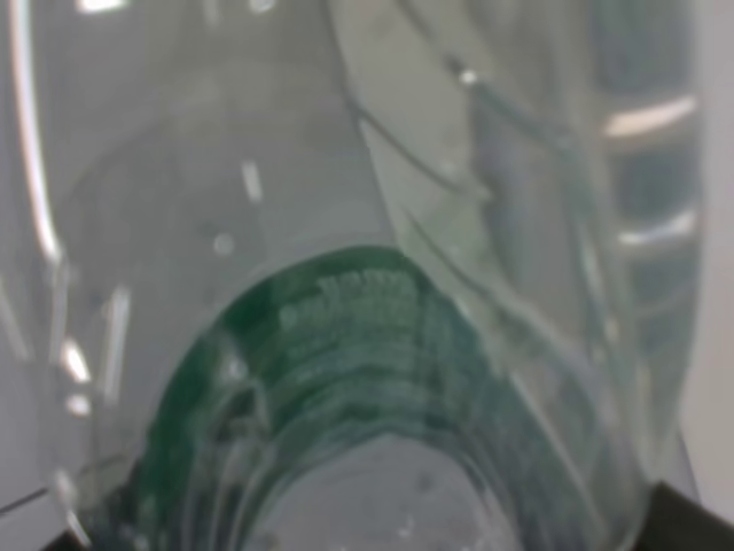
Input: For this image, determine the depth of point 5,480. Roughly is fine. Spell it out.
Output: Twenty-nine centimetres.
